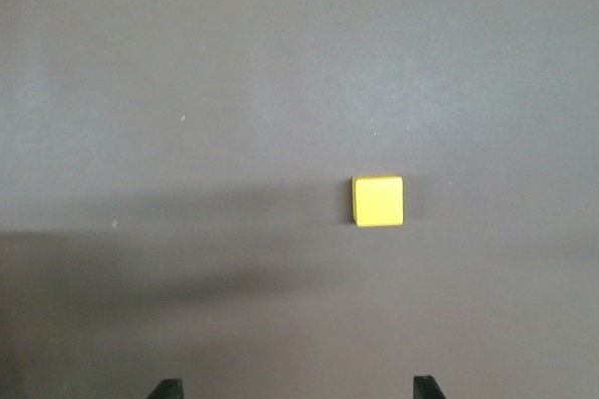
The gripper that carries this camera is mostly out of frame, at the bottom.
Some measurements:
[request] wrist cam: the block above or below the jaws' center line, how far
[reply] Up 8.0 cm
[request] Looking down the gripper's axis, how far ahead of the tips is the block?
[reply] 26.1 cm
